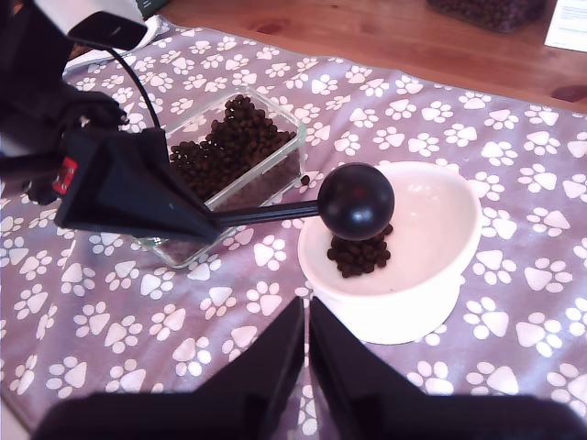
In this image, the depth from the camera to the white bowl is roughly 28.3 centimetres.
